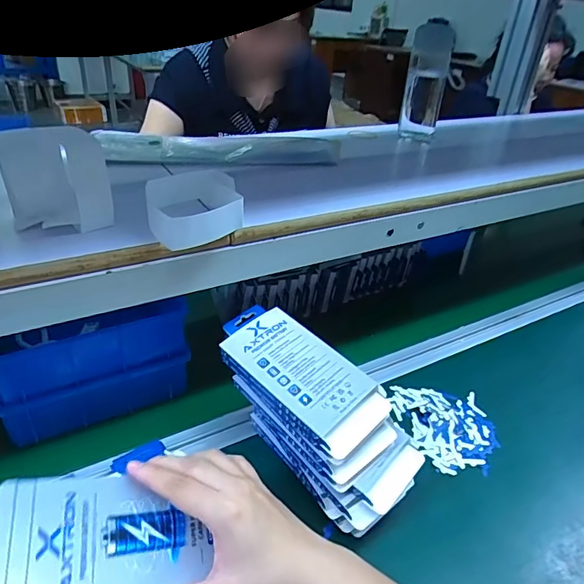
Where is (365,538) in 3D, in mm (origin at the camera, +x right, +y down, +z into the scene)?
(68, 227, 433)

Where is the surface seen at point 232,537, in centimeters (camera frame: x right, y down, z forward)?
(-4.0, 16.7, 31.8)

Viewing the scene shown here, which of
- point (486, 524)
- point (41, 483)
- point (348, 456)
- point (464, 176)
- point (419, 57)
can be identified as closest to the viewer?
point (41, 483)

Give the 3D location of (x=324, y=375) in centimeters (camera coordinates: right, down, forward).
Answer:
(3.0, 7.7, 43.2)

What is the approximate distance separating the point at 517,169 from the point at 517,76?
7.50 inches

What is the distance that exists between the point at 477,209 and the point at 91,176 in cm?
44.7

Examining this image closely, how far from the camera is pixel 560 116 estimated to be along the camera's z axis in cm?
114.5

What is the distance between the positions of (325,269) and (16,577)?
19.73 inches

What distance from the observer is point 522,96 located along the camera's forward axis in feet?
3.22

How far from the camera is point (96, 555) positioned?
0.31 metres

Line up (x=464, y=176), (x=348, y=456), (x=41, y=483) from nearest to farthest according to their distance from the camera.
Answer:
(x=41, y=483), (x=348, y=456), (x=464, y=176)

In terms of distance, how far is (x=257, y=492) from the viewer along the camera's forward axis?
1.134ft

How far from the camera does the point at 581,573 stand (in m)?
0.42

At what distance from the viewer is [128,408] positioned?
1.738ft

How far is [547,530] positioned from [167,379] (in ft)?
1.39

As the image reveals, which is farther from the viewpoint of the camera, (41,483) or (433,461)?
(433,461)

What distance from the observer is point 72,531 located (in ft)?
1.01

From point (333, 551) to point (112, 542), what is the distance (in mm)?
154

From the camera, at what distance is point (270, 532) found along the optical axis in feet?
1.05

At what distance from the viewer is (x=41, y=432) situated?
48.1 centimetres

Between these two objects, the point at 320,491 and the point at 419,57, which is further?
the point at 419,57

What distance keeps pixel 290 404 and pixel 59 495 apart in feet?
0.61

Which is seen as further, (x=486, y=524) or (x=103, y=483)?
(x=486, y=524)
